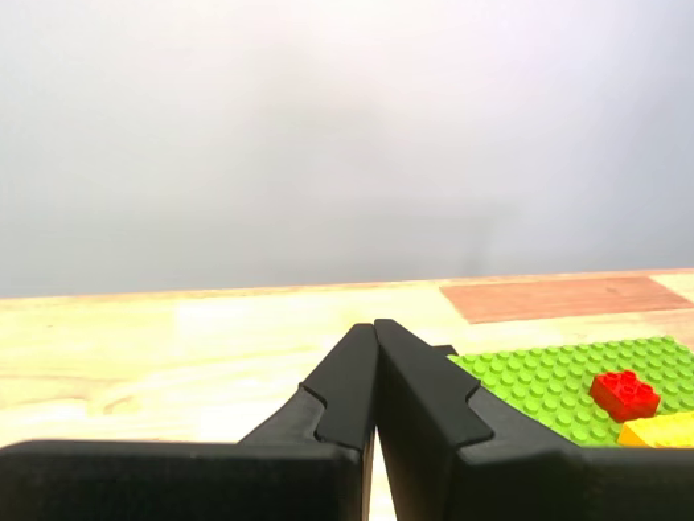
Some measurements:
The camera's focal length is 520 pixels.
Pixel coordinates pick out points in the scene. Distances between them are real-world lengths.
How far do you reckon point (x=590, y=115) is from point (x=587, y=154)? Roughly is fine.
Best guess: 88 millimeters.
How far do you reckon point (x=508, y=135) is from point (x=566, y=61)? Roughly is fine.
Best guess: 185 millimeters.
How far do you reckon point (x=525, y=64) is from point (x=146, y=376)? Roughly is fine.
Best guess: 975 millimeters.
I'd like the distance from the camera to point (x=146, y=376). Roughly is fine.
375 millimeters from the camera.
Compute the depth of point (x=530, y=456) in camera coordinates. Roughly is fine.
Close to 44 millimeters.
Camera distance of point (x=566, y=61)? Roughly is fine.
It's roughly 1076 millimeters from the lens.
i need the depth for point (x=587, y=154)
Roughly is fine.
The camera is 1189 millimeters from point (x=587, y=154).
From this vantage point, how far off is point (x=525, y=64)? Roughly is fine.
1054 millimeters or so.
